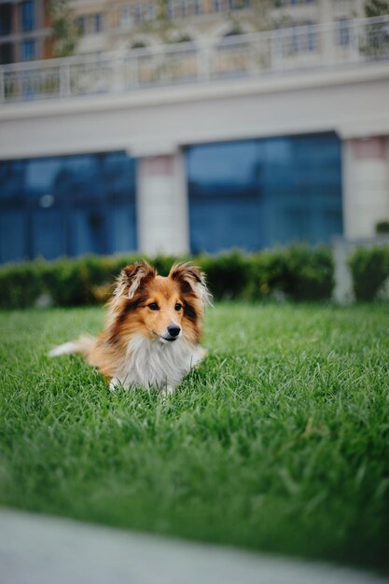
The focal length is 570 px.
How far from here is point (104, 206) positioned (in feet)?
30.6

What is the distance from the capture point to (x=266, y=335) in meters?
4.39

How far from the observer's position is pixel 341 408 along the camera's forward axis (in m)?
2.36

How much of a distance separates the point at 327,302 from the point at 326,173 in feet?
6.69

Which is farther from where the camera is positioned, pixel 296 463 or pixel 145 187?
pixel 145 187

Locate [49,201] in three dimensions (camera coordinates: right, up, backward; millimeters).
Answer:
(-2191, 1378, -8617)

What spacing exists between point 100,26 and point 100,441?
6413 mm

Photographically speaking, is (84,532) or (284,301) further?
(284,301)

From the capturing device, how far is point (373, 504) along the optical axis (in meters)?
1.55

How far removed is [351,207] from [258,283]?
153cm

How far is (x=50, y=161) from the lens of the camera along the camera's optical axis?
8422mm

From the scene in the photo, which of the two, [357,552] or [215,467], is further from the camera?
[215,467]

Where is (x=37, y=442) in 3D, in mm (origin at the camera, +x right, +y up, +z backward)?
(-576, -554, -2092)

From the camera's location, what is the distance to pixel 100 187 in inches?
362

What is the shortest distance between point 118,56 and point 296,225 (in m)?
3.39

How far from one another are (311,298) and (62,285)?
10.4 ft

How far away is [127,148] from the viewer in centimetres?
890

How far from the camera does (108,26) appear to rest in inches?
284

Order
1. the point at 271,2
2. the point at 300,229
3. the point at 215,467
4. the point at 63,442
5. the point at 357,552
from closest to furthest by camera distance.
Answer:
the point at 357,552
the point at 215,467
the point at 63,442
the point at 271,2
the point at 300,229

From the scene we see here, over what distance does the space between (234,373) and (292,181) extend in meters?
5.50

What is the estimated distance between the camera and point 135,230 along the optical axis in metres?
9.38

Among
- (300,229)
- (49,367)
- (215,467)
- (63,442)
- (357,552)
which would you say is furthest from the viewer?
(300,229)

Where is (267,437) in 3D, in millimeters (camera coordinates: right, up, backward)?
(266, -530, -2078)
